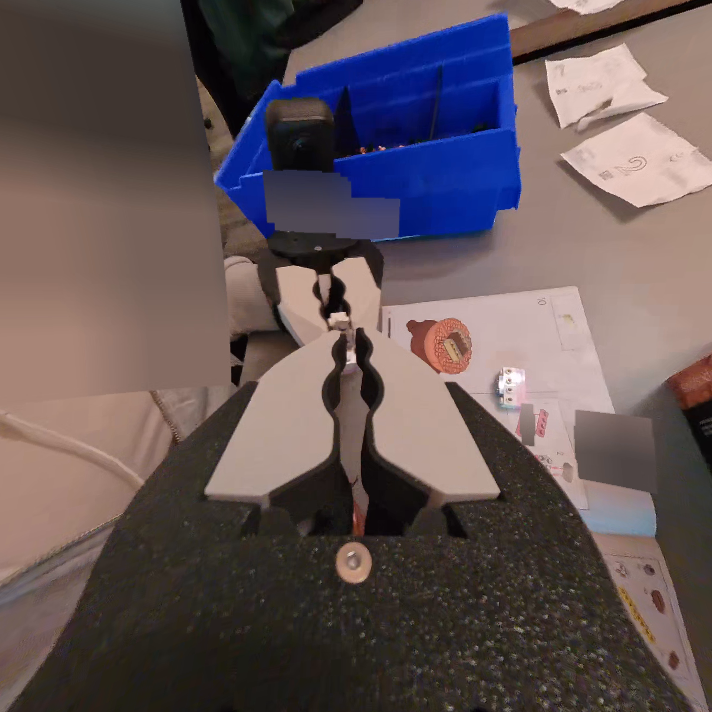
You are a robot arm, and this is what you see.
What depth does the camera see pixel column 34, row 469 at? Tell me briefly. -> Looking through the camera, pixel column 34, row 469 is about 15.2 centimeters away.
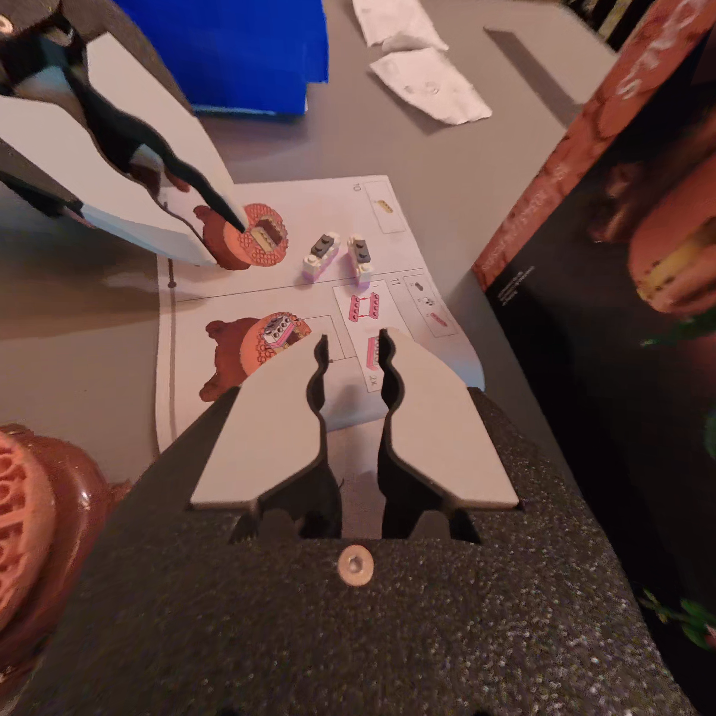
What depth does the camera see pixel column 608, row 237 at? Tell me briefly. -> Looking through the camera, pixel column 608, row 237 is about 13.1 centimeters away.
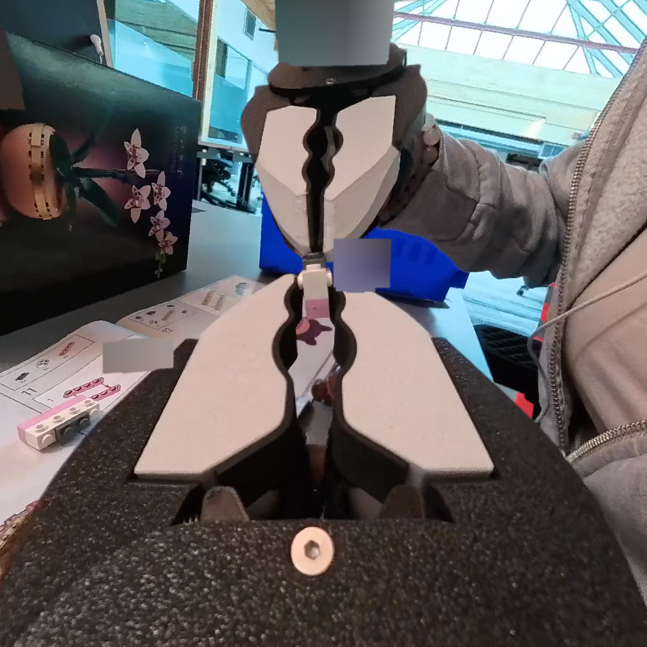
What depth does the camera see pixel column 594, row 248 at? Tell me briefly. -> Looking through the camera, pixel column 594, row 248 is about 21.6 centimeters away.
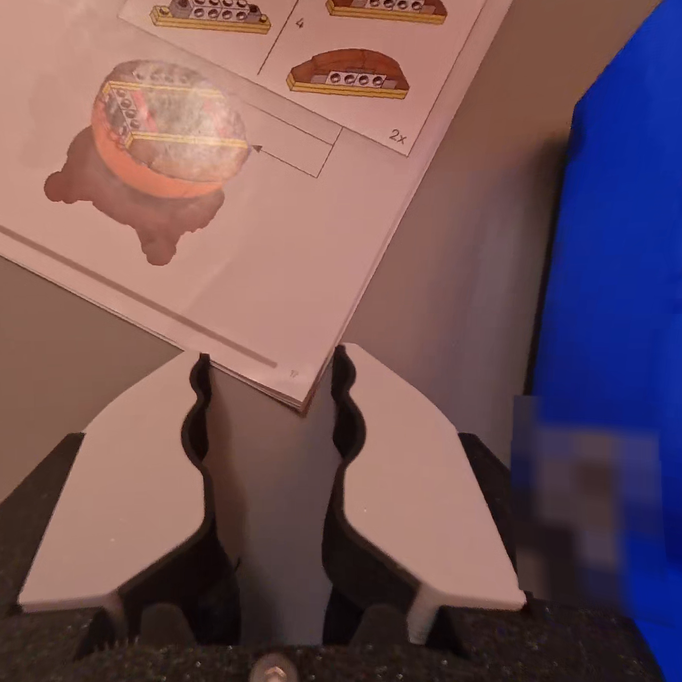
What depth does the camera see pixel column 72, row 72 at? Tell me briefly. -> Looking through the camera, pixel column 72, row 72 is about 15.1 centimeters away.
